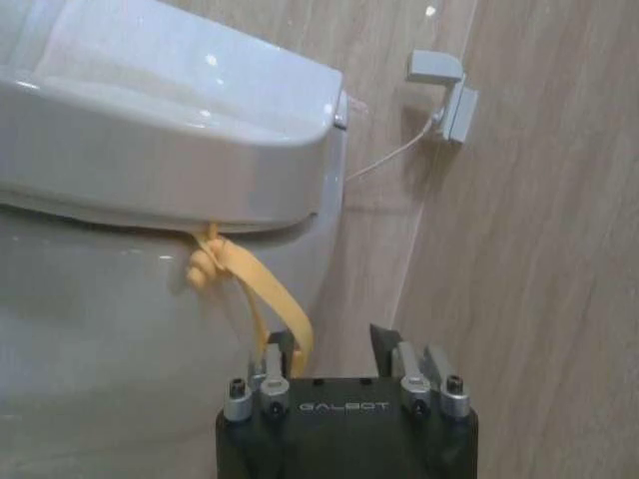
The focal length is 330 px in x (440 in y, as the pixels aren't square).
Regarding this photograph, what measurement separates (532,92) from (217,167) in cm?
47.7

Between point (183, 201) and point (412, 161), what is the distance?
65.1 centimetres

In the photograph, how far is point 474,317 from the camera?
1.534 feet

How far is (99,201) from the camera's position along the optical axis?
0.166 metres

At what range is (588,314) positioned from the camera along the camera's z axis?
0.294 m

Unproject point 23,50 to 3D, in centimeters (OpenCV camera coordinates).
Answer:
(-32.6, -16.0, 34.3)

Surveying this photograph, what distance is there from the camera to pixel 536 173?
41.3 cm

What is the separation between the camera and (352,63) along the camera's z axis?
0.771 metres

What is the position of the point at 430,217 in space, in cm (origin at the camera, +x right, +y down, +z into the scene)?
(23.8, -4.9, 70.9)

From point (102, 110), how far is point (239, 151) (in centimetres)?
7.2

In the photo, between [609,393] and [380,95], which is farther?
[380,95]

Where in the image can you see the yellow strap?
(262, 290)

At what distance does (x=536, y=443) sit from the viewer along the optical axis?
0.316 metres

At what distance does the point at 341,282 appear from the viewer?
0.766m

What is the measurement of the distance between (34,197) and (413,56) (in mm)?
670

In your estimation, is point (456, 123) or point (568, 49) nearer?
point (568, 49)

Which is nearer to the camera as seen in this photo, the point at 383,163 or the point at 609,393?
the point at 609,393

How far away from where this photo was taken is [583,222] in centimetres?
32.5
